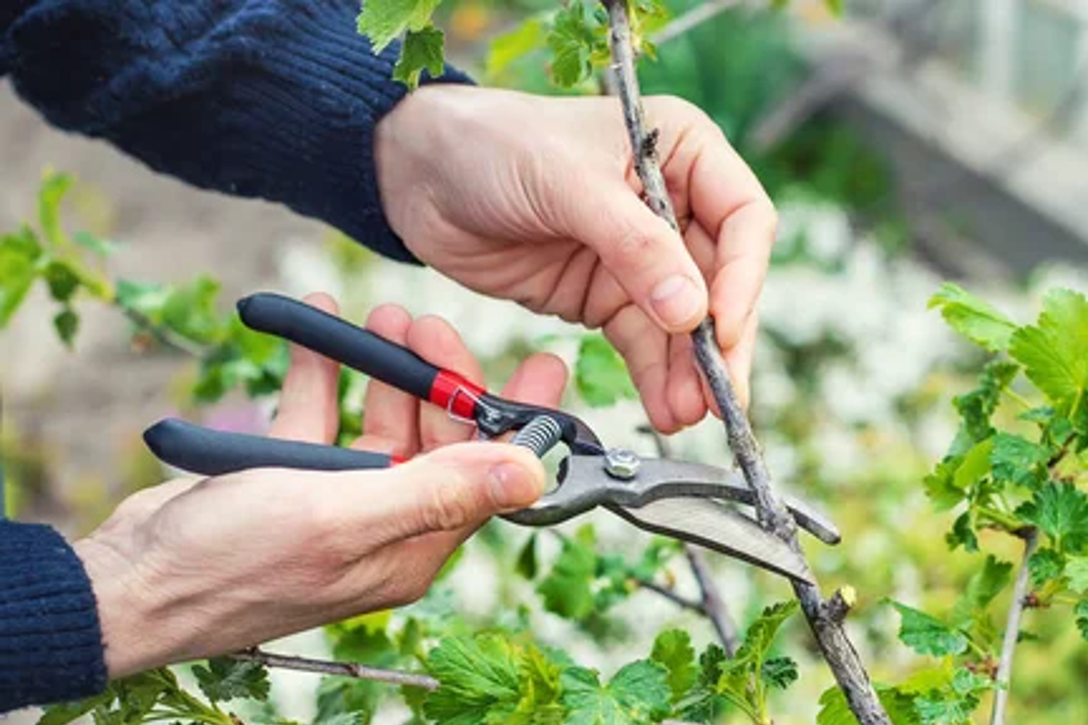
Depth estimate for the pruning shears at 497,416, please. Measure in meters.
0.848 meters

What's the span of the pruning shears at 497,416 along its longest direction? Measure in meters.
0.204 meters

What's the distance to the black shear handle at 248,451 from the camera position? Measure in meters.
0.793 meters

